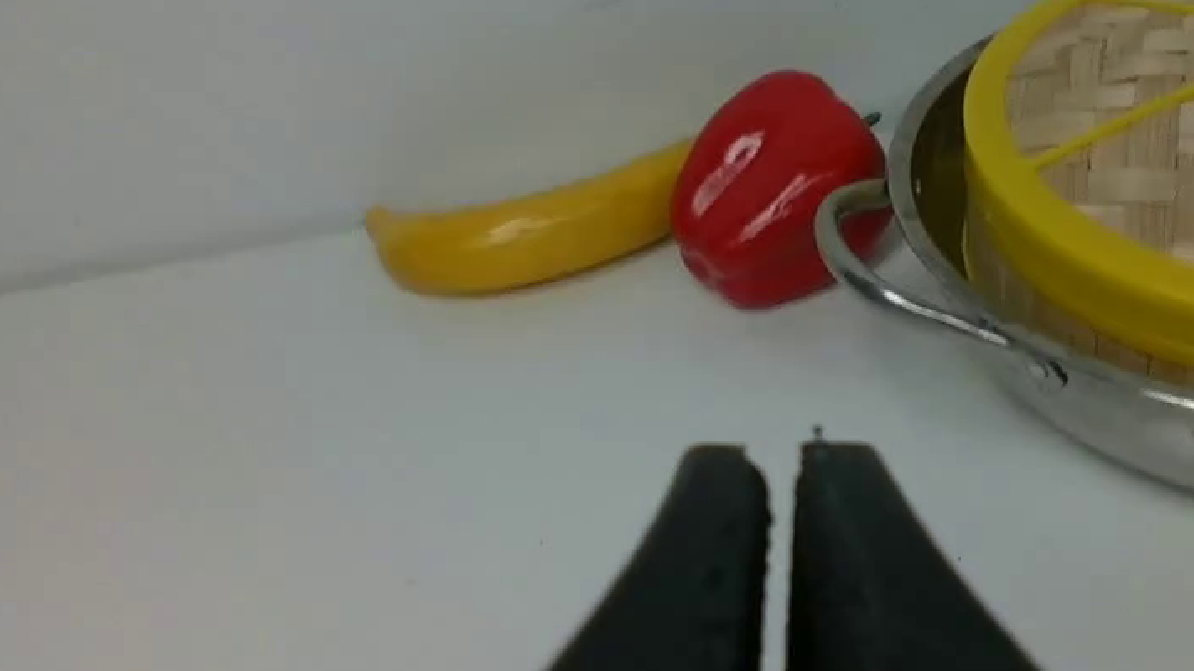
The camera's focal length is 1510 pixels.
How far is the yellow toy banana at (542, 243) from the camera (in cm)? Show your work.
Actual size ≈ 3.5 cm
Endpoints: (532, 195), (551, 279)
Apparent size = √((551 - 532)² + (279 - 195)²) = 86 px
Distance from the camera = focal length × actual size / apparent size = 1510 × 3.5 / 86 = 61.5 cm
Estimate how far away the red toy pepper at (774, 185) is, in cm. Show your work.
Actual size ≈ 9.1 cm
Endpoints: (720, 295), (825, 85)
Apparent size = √((825 - 720)² + (295 - 85)²) = 235 px
Distance from the camera = focal length × actual size / apparent size = 1510 × 9.1 / 235 = 58.5 cm
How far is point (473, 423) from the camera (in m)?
0.56
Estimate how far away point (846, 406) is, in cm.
54.5
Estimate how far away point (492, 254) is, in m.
0.61
